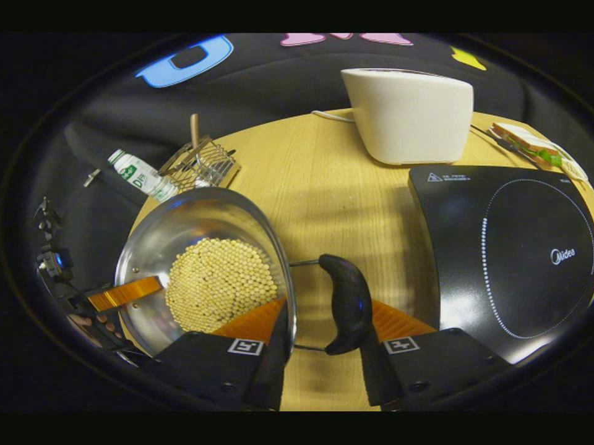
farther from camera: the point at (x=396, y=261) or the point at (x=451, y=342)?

the point at (x=396, y=261)

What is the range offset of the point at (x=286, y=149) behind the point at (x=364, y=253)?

13.7 cm

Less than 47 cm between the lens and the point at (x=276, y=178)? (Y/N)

Y

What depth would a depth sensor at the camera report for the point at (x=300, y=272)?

17.5 cm

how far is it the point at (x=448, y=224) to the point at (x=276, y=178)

22.4 cm

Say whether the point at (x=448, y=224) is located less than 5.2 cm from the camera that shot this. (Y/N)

N

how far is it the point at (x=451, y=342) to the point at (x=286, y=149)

33.9 cm

